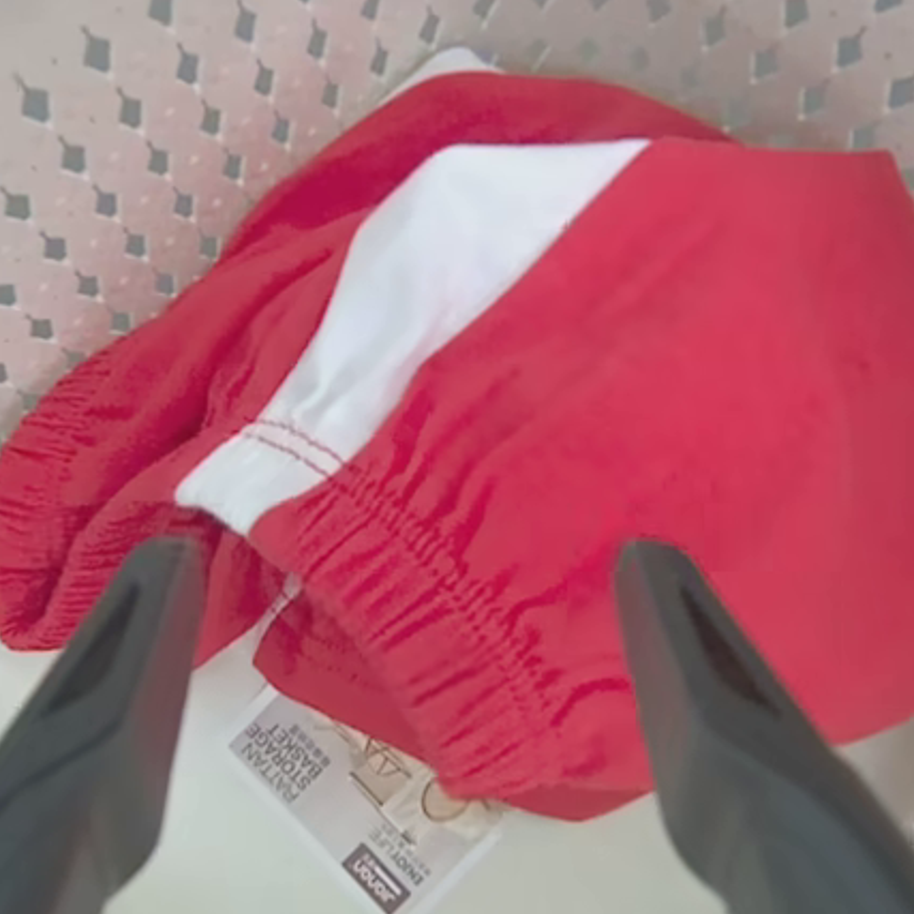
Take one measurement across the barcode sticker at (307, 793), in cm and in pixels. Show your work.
Physical span ≈ 6.1 cm
Opposite edges: (225, 748), (460, 877)
Span in the image = √((460 - 225)² + (877 - 748)²) = 268 px
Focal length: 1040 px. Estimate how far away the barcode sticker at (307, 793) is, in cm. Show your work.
Depth = focal length · physical span / span in the image = 1040 · 6.1 / 268 = 23.7 cm
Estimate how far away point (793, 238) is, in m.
0.160
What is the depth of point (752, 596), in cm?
14.3
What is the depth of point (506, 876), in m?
0.236
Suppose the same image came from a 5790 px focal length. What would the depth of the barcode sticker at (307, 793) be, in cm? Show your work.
Depth = focal length · physical span / span in the image = 5790 · 6.1 / 268 = 131.8 cm
